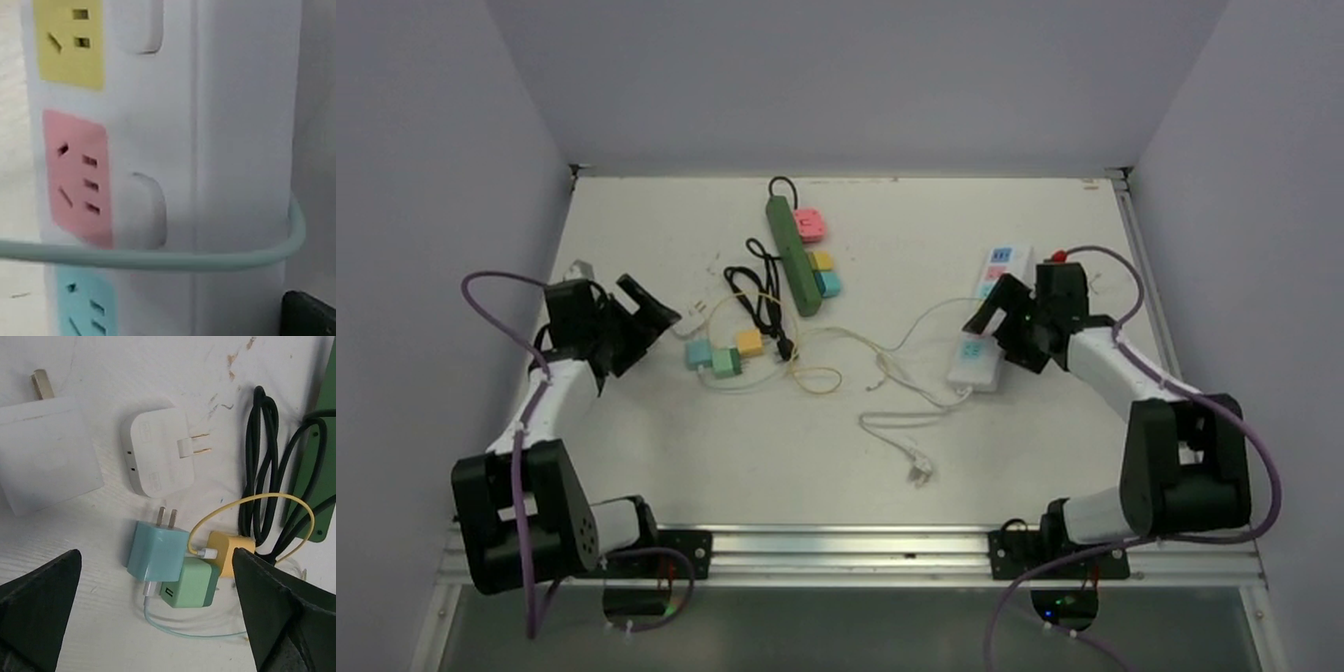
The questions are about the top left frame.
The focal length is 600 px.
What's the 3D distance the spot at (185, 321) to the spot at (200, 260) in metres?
0.02 m
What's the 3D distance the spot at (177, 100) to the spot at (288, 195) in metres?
0.03 m
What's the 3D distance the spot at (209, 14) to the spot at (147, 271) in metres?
0.06 m
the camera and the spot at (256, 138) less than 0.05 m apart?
no
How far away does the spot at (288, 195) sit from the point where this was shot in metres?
0.13 m
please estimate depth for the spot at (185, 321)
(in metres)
0.13 m
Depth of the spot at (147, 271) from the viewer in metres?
0.14 m
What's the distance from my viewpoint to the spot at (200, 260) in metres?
0.12 m
